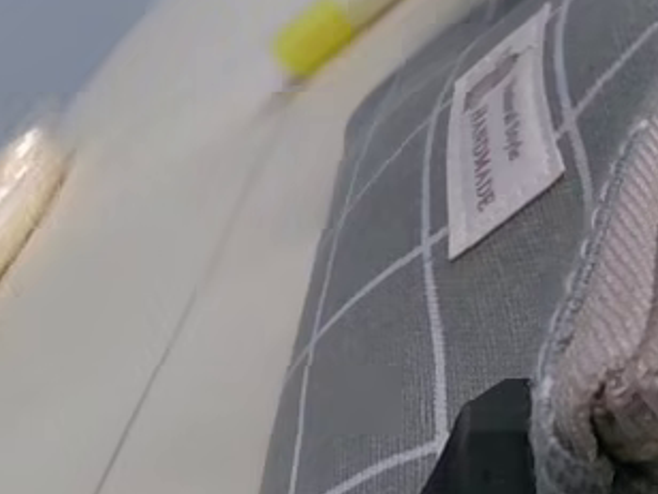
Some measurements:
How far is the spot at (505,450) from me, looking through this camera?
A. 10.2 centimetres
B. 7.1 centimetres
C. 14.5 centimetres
B.
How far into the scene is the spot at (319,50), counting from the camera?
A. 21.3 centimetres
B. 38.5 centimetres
B.
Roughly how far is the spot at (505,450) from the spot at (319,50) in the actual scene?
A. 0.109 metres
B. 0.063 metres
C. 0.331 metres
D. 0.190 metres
C.
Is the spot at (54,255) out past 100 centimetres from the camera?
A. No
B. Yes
A.
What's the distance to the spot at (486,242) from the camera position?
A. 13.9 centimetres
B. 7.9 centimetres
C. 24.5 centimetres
A.
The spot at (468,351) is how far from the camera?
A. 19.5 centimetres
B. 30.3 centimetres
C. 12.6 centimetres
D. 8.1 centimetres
C.
